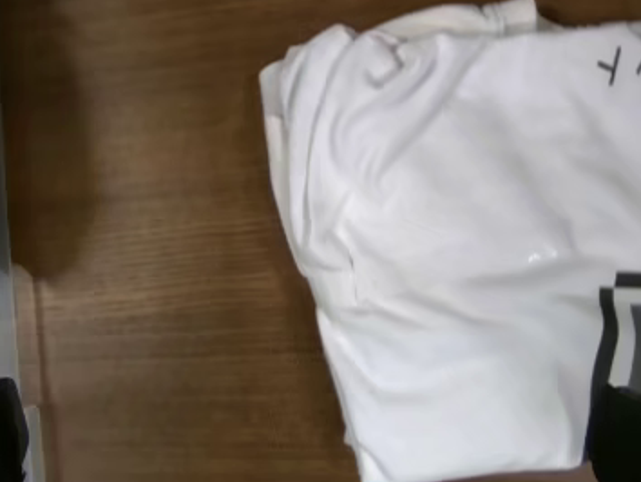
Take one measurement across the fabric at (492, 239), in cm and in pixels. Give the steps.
Physical span ≈ 17.6 cm
Endpoints: (463, 6), (521, 470)
Span in the image = √((521 - 463)² + (470 - 6)²) = 468 px
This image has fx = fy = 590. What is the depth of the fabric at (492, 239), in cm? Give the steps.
Distance from the camera = focal length · physical span / span in the image = 590 · 17.6 / 468 = 22.2 cm
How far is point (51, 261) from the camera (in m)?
0.271
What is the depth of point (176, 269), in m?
0.263
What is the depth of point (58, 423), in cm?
26.5
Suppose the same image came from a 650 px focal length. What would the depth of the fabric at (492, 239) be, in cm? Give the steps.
Distance from the camera = focal length · physical span / span in the image = 650 · 17.6 / 468 = 24.4 cm
